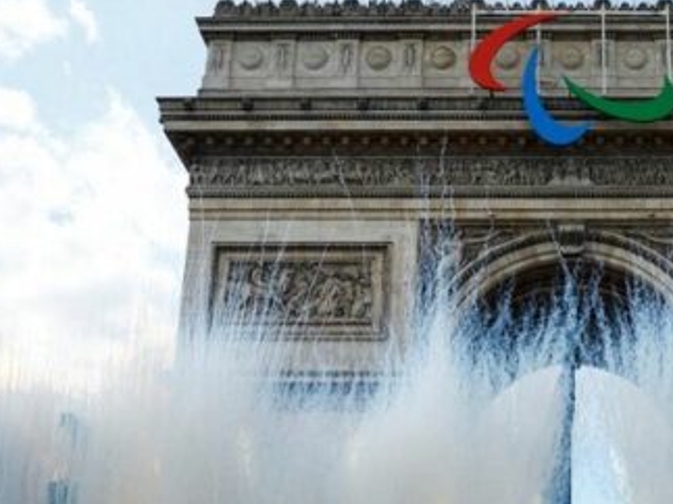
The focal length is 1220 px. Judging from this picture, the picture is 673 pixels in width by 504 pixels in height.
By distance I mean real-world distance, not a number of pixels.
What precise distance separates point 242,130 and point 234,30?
2.69 m

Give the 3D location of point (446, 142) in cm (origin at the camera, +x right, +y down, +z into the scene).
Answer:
(216, -215, 2398)

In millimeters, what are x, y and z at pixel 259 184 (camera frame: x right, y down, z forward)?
(-1469, -1327, 24566)

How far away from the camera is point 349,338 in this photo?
23.3 metres

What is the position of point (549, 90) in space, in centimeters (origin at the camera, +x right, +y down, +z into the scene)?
(425, -327, 2432)

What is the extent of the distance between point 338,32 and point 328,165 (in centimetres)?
312

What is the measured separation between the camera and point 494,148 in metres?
23.9

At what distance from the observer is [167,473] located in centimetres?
1931

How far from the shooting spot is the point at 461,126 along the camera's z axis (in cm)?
2376

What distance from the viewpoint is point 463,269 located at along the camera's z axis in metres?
23.2

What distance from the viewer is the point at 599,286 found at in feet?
78.3

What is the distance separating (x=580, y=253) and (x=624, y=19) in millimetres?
5272

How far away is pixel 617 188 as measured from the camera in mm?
23325

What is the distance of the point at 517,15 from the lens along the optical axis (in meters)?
25.3

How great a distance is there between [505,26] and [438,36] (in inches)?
56.3

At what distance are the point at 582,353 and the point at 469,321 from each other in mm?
3768

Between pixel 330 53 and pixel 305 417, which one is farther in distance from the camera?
pixel 330 53

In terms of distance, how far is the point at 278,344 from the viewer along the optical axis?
77.4 feet

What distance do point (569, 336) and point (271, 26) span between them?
889 cm
